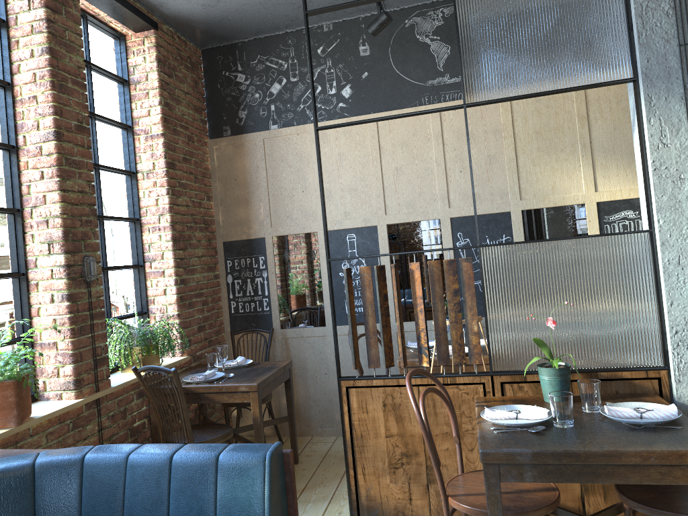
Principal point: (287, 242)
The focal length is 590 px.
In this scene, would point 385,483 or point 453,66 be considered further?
point 453,66

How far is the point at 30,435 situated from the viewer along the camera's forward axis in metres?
2.74

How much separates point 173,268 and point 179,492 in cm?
245

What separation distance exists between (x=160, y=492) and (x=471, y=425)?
151cm

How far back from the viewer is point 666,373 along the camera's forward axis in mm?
2538

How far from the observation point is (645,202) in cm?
265

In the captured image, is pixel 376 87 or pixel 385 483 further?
pixel 376 87

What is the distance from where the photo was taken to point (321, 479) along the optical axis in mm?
3850

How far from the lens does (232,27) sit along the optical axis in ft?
15.4

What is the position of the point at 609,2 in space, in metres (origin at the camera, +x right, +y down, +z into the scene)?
(1.43, -1.07, 2.63)

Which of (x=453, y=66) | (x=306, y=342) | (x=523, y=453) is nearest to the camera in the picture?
(x=523, y=453)

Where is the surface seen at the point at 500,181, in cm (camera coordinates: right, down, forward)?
(158, -46, 439)

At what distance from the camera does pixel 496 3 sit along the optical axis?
2767 mm

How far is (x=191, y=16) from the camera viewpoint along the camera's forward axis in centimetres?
443

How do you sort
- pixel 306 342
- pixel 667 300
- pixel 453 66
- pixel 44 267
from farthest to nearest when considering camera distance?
1. pixel 306 342
2. pixel 453 66
3. pixel 44 267
4. pixel 667 300

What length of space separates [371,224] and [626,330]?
2271 mm

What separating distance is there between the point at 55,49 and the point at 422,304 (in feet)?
7.68

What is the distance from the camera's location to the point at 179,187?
4437 mm

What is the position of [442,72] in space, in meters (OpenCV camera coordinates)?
(1.18, -1.30, 4.53)

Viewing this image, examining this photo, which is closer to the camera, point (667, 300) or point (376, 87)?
point (667, 300)

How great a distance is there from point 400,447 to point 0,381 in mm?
1871

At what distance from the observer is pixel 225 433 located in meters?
3.52

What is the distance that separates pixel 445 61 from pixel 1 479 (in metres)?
3.98
